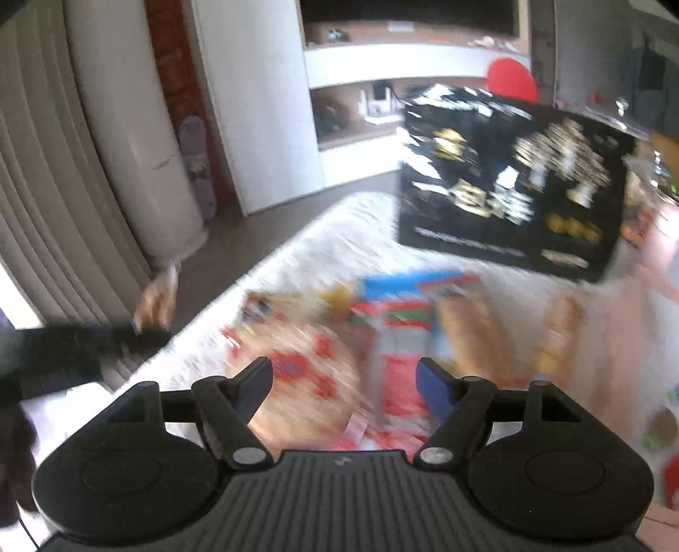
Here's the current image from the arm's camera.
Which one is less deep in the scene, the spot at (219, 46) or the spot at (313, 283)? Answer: the spot at (313, 283)
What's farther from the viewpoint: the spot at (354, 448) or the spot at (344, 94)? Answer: the spot at (344, 94)
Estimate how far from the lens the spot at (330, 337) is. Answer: 203 mm
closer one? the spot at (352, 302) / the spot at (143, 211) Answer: the spot at (352, 302)
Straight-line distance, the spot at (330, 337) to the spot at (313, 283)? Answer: 113 mm
